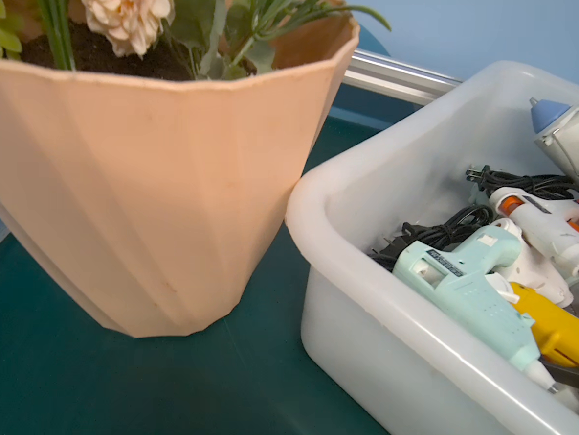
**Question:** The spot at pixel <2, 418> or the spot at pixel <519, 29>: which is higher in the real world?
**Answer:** spot at pixel <519, 29>

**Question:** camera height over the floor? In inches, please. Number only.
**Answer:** 8.8

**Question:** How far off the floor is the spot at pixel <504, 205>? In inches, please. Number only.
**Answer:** 2.1

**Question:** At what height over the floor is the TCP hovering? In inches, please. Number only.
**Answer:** 4.7

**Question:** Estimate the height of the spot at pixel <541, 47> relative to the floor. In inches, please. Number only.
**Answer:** 4.4

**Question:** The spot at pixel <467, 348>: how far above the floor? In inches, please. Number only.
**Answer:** 4.8

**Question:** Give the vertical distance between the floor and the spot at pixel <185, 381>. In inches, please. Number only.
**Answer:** 0.0

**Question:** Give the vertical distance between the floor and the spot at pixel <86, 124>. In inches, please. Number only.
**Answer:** 6.6

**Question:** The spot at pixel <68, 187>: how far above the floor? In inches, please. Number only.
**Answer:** 5.6

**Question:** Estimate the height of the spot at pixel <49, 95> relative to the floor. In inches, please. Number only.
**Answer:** 6.8

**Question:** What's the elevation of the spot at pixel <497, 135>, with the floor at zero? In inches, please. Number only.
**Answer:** 2.1

